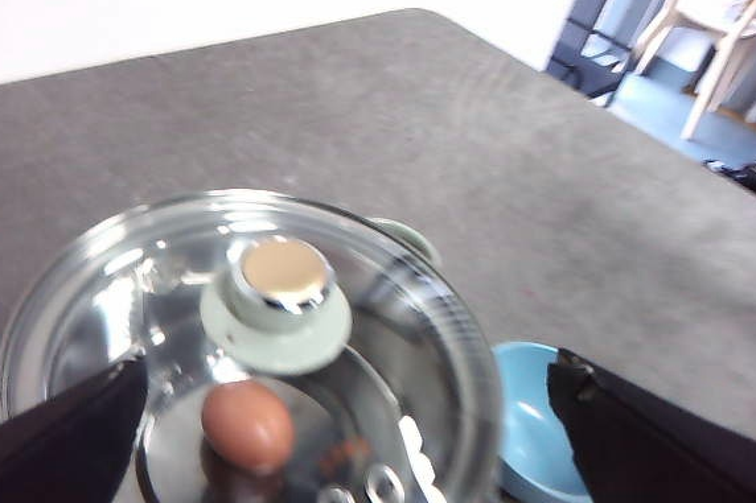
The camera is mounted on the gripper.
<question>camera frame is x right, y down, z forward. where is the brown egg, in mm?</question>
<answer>(-58, 101, 342)</answer>
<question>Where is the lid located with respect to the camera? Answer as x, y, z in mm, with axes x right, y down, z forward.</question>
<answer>(-62, 18, 297)</answer>
